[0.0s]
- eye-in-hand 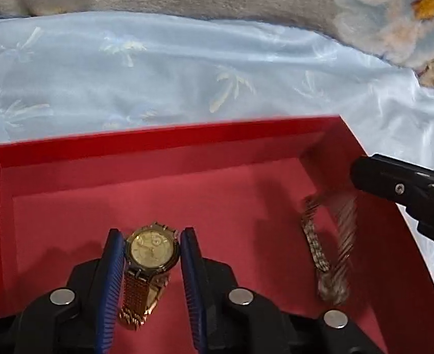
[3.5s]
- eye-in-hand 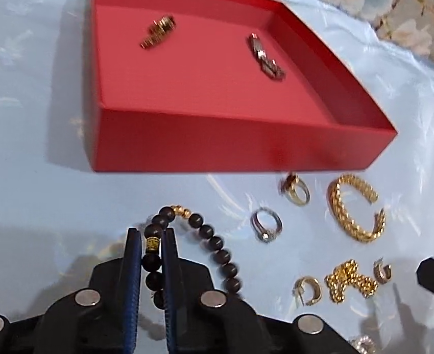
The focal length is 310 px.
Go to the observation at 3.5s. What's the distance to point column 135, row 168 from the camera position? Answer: 175 millimetres from the camera.
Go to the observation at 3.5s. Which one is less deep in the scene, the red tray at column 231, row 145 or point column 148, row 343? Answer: It looks like point column 148, row 343 is nearer.
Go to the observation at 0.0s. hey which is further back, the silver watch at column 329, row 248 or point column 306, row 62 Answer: Point column 306, row 62 sits farther back.
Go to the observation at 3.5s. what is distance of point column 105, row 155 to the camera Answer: 159 millimetres from the camera.
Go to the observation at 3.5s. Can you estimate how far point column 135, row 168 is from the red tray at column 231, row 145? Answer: About 57 millimetres.
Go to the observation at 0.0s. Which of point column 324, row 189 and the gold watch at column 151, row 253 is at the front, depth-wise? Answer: Going with the gold watch at column 151, row 253.
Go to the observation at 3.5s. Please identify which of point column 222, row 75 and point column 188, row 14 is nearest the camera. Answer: Point column 222, row 75 is closer to the camera.
